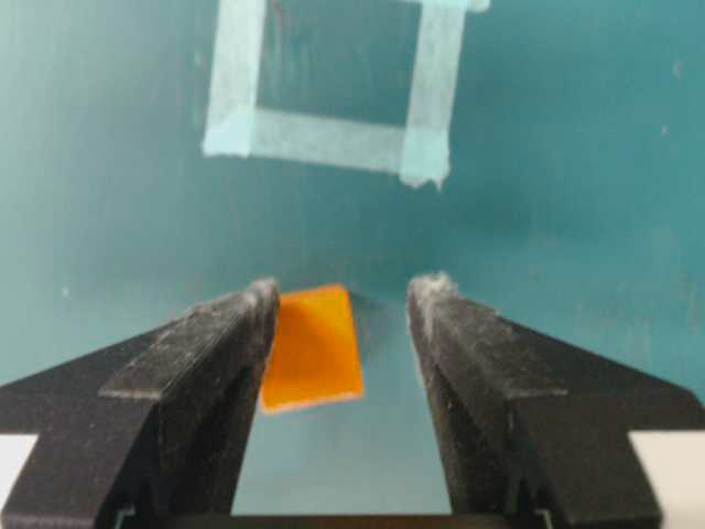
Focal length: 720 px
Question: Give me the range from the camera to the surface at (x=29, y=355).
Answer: Roughly 7 in

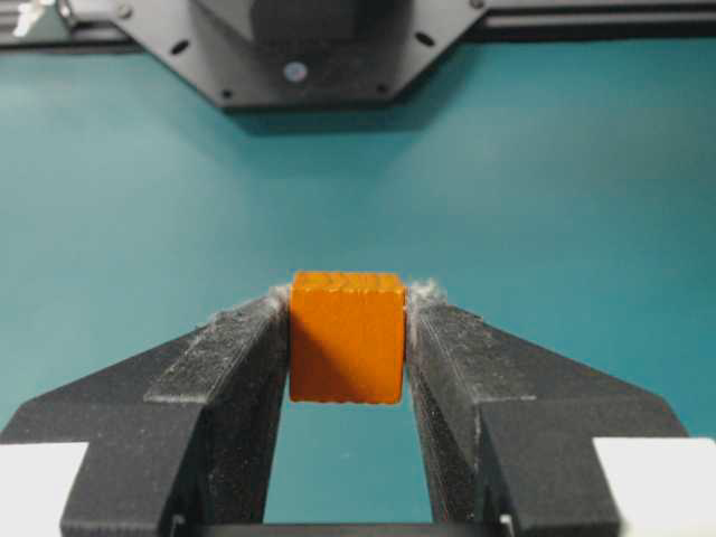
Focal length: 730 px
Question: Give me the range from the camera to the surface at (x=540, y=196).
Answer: Roughly 14 in

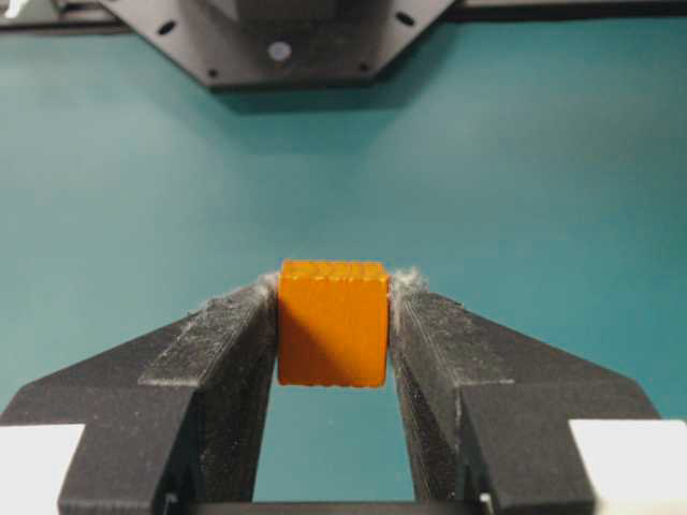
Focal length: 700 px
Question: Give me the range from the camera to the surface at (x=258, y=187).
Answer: Roughly 14 in

